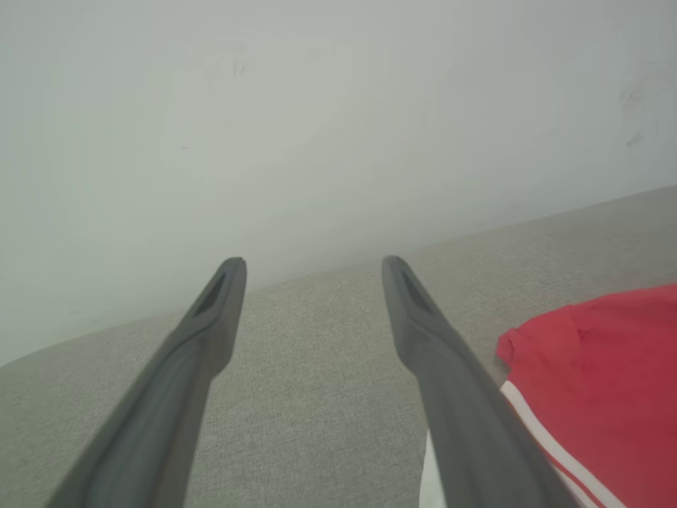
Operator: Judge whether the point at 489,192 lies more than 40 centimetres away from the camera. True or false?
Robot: True.
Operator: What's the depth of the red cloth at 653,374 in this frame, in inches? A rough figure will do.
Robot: 9 inches.
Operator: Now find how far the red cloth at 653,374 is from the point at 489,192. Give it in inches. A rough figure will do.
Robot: 19 inches.
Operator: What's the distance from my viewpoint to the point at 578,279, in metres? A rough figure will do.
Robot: 0.33 metres.
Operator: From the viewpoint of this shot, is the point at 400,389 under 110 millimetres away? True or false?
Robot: False.
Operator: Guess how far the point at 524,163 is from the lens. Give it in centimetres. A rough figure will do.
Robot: 64 centimetres.
